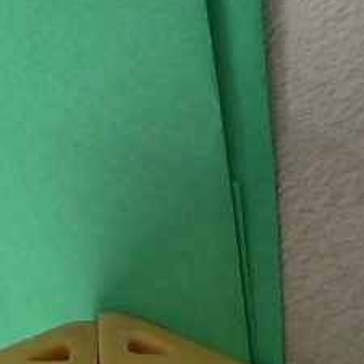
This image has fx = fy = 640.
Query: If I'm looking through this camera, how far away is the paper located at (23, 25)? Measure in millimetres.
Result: 87 millimetres.
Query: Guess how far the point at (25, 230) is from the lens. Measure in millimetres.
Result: 101 millimetres.
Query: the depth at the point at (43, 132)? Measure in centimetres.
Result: 9.1 centimetres.
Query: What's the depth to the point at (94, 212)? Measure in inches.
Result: 3.5 inches.
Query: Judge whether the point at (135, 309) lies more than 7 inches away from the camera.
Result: No.
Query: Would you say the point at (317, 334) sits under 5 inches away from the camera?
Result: Yes.
